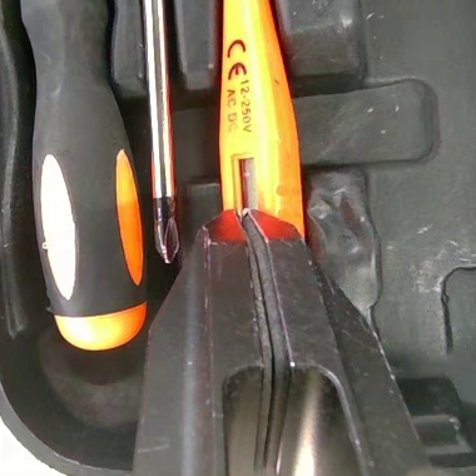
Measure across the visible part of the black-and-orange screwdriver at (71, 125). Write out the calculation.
Physical size ≈ 1.9 cm
Opposite edges: (35, 130), (120, 119)
Size in pixels = √((120 - 35)² + (130 - 119)²) = 86 px
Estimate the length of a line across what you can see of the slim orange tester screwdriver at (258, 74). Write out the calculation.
Physical size ≈ 1.4 cm
Opposite edges: (221, 77), (286, 72)
Size in pixels = √((286 - 221)² + (77 - 72)²) = 65 px
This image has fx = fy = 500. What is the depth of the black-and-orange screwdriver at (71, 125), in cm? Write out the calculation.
Depth = focal length · physical size / size in pixels = 500 · 1.9 / 86 = 11.0 cm
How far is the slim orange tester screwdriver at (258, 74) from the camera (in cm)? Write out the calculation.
Depth = focal length · physical size / size in pixels = 500 · 1.4 / 65 = 10.8 cm
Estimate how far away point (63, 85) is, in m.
0.108
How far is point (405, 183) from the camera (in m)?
0.116
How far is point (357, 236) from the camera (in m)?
0.105
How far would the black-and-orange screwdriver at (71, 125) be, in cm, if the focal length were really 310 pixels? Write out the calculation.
Depth = focal length · physical size / size in pixels = 310 · 1.9 / 86 = 6.8 cm
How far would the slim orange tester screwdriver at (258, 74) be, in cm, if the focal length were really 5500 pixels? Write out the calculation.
Depth = focal length · physical size / size in pixels = 5500 · 1.4 / 65 = 118.5 cm
